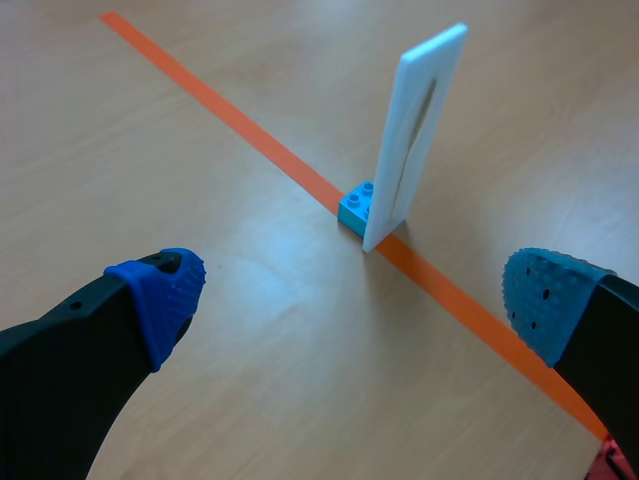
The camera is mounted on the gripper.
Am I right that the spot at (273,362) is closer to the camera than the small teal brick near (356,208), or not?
yes

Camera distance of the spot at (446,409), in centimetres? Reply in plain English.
From the lens, the spot at (446,409) is about 22.5 centimetres away.

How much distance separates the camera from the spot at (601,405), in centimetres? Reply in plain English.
In camera coordinates, the spot at (601,405) has a depth of 8.2 centimetres.

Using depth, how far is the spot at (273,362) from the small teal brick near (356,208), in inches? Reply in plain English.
Straight-line distance, the spot at (273,362) to the small teal brick near (356,208): 4.6 inches.

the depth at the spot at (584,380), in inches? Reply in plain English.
The spot at (584,380) is at a depth of 3.3 inches.

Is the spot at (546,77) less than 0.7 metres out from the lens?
yes

